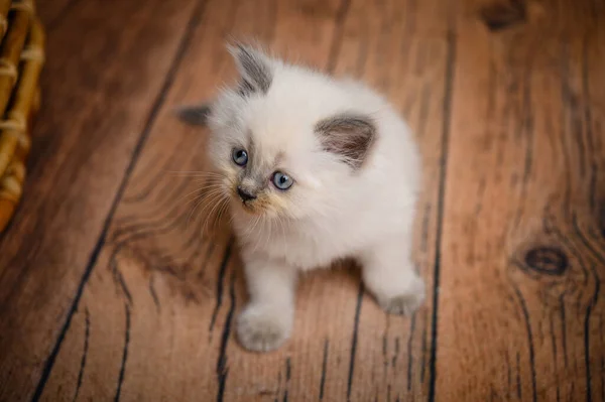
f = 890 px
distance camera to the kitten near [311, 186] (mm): 412
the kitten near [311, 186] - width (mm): 93
